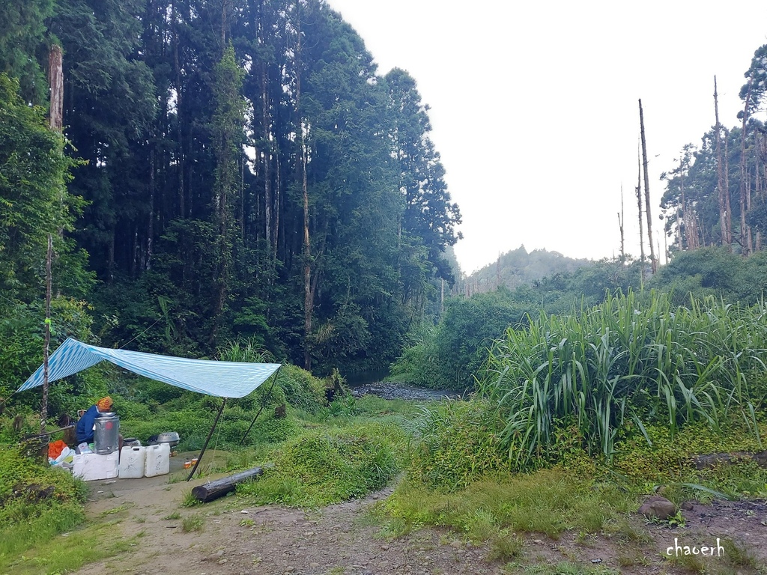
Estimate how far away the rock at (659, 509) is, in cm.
361.9
